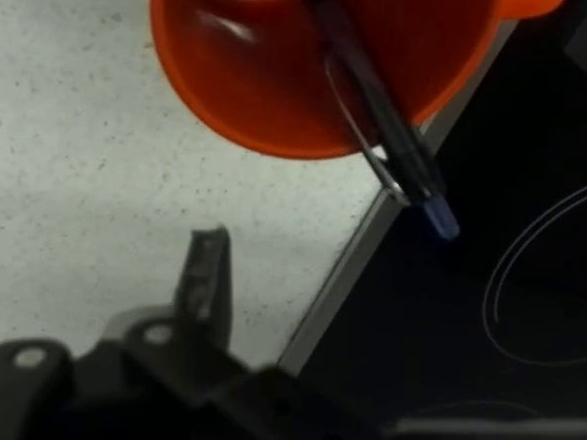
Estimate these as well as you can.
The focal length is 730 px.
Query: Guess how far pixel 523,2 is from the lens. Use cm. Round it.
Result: The camera is 18 centimetres from pixel 523,2.
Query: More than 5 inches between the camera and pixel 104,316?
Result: yes
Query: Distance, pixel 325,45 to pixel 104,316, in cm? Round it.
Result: That's roughly 20 centimetres.
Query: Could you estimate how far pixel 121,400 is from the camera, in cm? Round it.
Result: 11 centimetres or so.
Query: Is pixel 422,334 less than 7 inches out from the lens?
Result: no
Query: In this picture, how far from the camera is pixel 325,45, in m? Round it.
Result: 0.19 metres from the camera.
